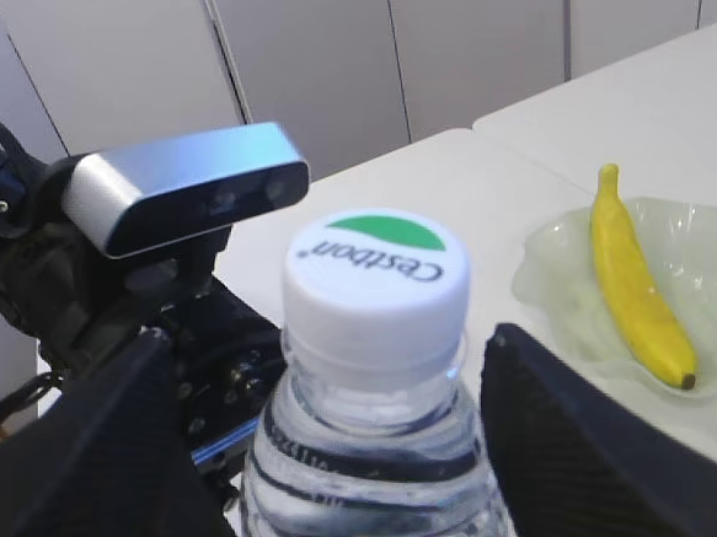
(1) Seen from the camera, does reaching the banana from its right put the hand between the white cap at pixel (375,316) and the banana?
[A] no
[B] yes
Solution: A
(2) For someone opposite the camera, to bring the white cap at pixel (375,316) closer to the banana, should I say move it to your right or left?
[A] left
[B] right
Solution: A
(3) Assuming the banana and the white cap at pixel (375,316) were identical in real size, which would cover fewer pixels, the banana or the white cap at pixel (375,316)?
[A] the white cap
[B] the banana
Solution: B
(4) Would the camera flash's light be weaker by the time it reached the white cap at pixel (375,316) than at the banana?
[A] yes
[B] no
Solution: B
